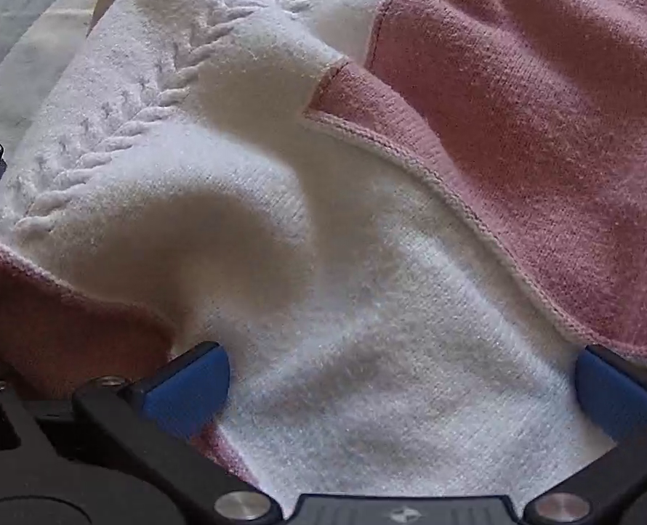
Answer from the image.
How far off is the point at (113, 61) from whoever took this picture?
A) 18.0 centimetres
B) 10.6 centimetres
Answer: A
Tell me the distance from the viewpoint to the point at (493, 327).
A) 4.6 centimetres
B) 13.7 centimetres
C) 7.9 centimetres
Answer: B
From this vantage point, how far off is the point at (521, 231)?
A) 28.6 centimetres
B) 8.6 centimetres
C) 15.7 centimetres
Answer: C
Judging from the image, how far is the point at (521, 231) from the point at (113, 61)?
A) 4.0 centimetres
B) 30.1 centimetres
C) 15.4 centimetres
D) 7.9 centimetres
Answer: C
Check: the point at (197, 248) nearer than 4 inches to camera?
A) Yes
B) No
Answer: B
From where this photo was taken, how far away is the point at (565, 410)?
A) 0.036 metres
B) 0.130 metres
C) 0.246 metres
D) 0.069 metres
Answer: B
